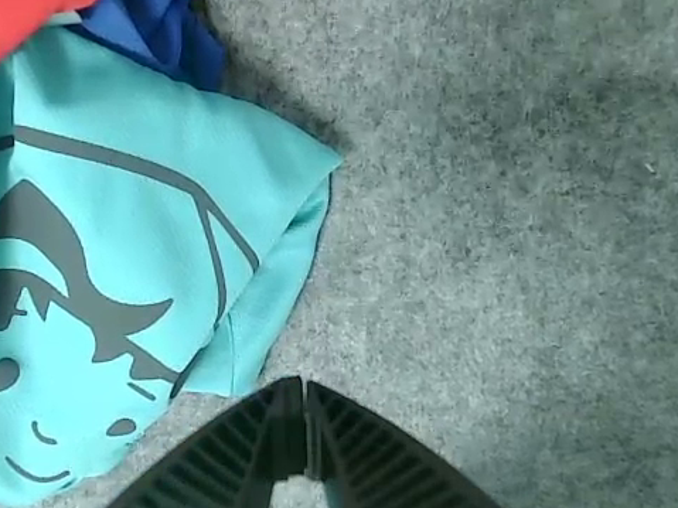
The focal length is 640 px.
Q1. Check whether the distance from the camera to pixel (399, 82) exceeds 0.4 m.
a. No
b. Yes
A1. a.

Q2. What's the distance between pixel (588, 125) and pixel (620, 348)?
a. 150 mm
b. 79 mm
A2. b.

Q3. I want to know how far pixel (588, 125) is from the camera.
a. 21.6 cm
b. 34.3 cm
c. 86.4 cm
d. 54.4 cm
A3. a.

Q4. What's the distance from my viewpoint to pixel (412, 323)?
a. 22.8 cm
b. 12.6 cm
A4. a.

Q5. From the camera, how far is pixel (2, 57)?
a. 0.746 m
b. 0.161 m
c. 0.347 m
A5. b.

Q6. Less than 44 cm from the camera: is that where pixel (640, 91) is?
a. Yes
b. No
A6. a.

